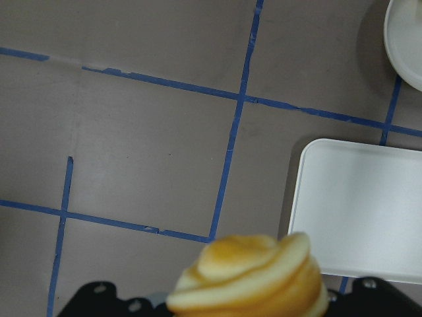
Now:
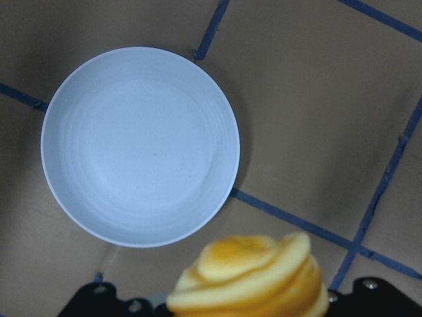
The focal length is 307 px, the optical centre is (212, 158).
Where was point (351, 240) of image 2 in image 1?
[237, 92]
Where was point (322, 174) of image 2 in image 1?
[204, 50]
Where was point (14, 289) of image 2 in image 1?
[16, 182]
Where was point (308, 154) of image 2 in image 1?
[190, 38]
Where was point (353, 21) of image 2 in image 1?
out of view
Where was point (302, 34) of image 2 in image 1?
out of view
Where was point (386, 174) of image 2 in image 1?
[250, 38]
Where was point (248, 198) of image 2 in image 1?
[157, 80]
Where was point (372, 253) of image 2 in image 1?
[255, 99]
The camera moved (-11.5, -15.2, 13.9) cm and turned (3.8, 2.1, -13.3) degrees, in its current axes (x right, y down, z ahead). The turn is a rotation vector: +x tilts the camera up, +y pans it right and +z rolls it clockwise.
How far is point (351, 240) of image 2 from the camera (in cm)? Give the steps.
Match in image 1: (237, 92)
Lens distortion: small
Corrected for the turn = (237, 92) rotated by (-3.8, -2.1, 13.3) degrees = (238, 119)
Parallax in y = 119 − 240 = -121 px
Pixels from centre = 119 − 158 = -39 px
Depth = (focal length × move down − pixels from centre × move ahead) ÷ parallax = (307 × (-15.2) − (-39) × 13.9) ÷ (-121) = (-4666.4 − (-542.1)) ÷ (-121) = -4124.3 ÷ (-121) = 34.1 cm
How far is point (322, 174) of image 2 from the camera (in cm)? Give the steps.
Match in image 1: (204, 50)
Lens distortion: small
Corrected for the turn = (204, 50) rotated by (-3.8, -2.1, 13.3) degrees = (215, 72)
Parallax in x = 215 − 322 = -107 px
Pixels from centre = 215 − 212 = 3 px
Depth = (focal length × move right − pixels from centre × move ahead) ÷ parallax = (307 × (-11.5) − 3 × 13.9) ÷ (-107) = (-3530.5 − 41.7) ÷ (-107) = -3572.2 ÷ (-107) = 33.4 cm
